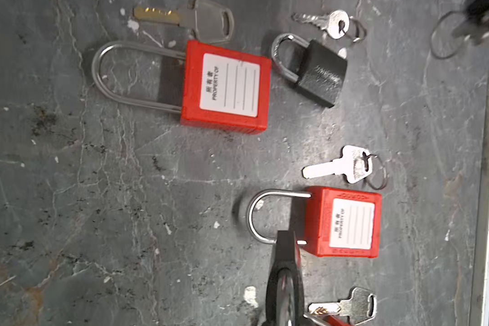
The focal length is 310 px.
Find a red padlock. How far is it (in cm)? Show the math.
Pixel: (225, 92)
Opposite edges: (91, 68), (268, 93)
Size in pixels = √((268 − 91)² + (93 − 68)²) = 179 px
Real size ≈ 9.0 cm
Depth = focal length × real size ÷ size in pixels = 310 × 9.0 ÷ 179 = 15.6 cm
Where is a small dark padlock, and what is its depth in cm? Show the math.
Pixel: (319, 79)
Opposite edges: (296, 86), (321, 43)
Size in pixels = √((321 − 296)² + (86 − 43)²) = 50 px
Real size ≈ 3.0 cm
Depth = focal length × real size ÷ size in pixels = 310 × 3.0 ÷ 50 = 18.6 cm
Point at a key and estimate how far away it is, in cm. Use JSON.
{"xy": [207, 18], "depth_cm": 17.5}
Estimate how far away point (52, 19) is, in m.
0.15
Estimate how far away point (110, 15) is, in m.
0.16
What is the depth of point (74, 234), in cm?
14.9
